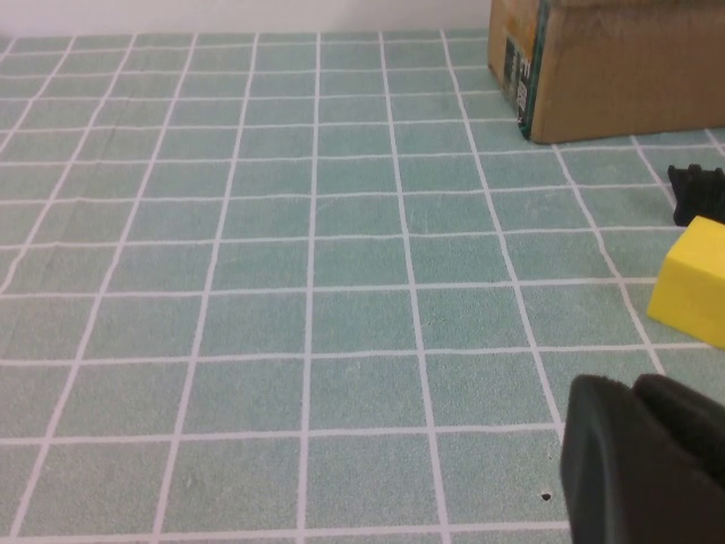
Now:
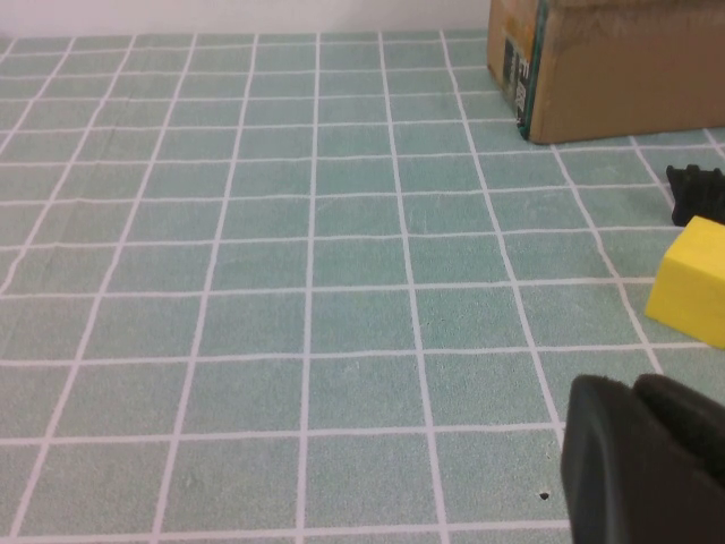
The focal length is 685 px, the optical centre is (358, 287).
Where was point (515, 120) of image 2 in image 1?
[517, 120]
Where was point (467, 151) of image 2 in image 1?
[468, 150]
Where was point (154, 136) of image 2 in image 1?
[154, 135]
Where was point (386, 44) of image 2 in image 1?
[387, 44]
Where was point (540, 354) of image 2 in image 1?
[542, 354]
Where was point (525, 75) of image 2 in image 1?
[526, 74]
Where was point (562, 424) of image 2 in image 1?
[563, 424]
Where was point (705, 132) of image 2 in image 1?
[706, 132]
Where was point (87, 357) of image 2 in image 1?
[88, 357]
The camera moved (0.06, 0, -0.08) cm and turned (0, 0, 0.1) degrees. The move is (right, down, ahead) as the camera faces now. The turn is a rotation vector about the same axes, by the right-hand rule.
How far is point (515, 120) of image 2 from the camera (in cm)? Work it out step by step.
In image 1: (517, 120)
Lens distortion: small
Without the rotation = (517, 120) rotated by (0, 0, -0.1) degrees = (517, 120)
Shift in x = 517 - 515 = 2 px, too small to triangulate
Depth ≈ 43.5 cm
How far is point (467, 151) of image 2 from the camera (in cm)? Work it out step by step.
In image 1: (468, 150)
Lens distortion: small
Without the rotation = (468, 150) rotated by (0, 0, -0.1) degrees = (468, 150)
Shift in x = 468 - 467 = 1 px, too small to triangulate
Depth ≈ 41.1 cm
